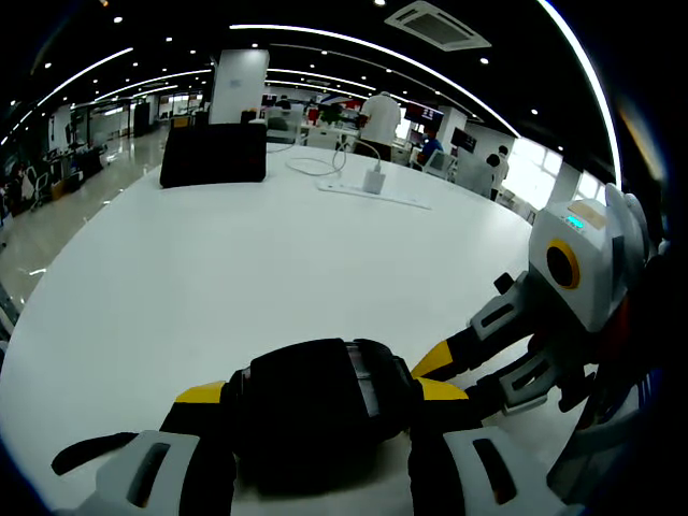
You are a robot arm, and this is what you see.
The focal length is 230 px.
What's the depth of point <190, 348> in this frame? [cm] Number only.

14.1

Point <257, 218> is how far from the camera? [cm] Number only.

29.7

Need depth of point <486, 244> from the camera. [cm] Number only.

42.8

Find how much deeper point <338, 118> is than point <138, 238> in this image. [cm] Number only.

265.6

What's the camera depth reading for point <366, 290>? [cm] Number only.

22.9

